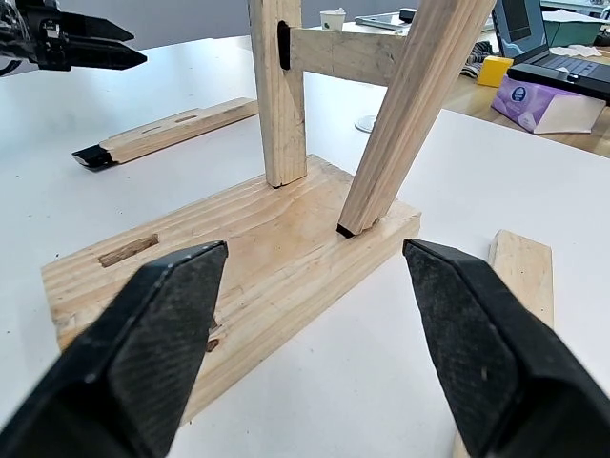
point [198, 298] further from lens than point [550, 114]
(Y/N)
N.
Point [412, 135] or point [256, 248], which one's closer?
Point [412, 135].
Would you say point [380, 172] lies more than 3 in from where the camera is? (Y/N)
Y.
What's the distance to point [93, 29] from the camera position?
12.3 in.
Let me know the depth of point [5, 283].
8.2 in.
So how far is point [198, 298] from point [256, 248]?
4.5 in.
